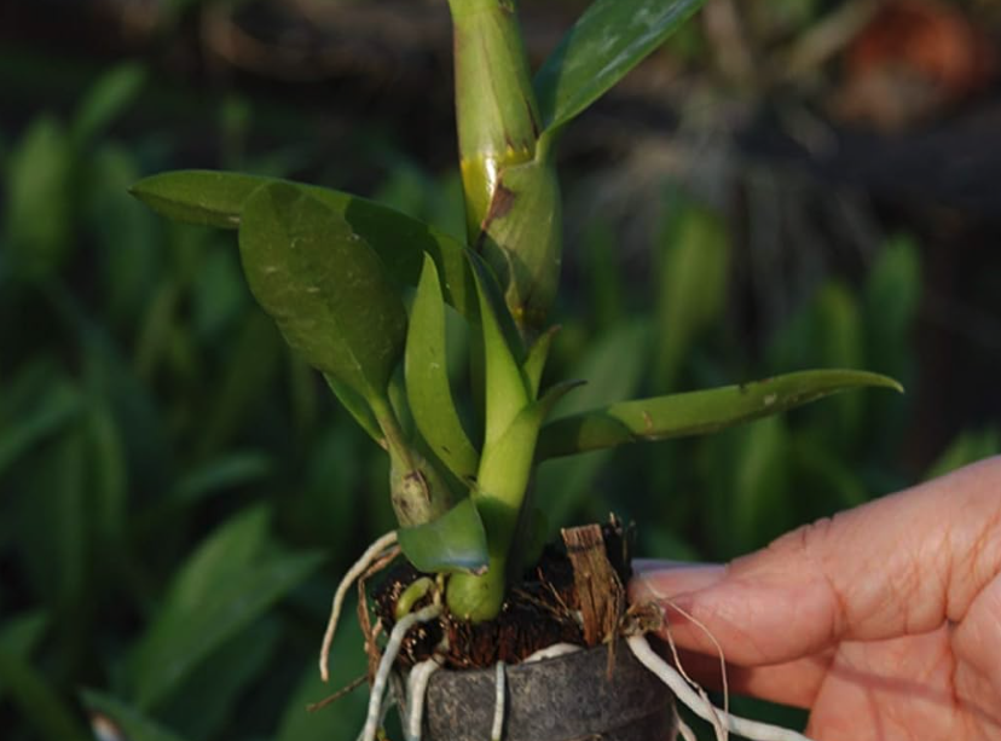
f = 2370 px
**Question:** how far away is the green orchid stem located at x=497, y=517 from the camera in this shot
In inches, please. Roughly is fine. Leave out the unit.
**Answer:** 16

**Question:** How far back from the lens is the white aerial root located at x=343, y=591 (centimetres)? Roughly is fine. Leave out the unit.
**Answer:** 43

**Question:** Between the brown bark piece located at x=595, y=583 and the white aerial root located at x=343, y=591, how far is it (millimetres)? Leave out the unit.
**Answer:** 47

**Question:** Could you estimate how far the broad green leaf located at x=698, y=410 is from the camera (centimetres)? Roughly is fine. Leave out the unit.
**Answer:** 42

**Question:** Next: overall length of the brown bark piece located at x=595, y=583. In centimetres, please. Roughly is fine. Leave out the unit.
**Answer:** 2

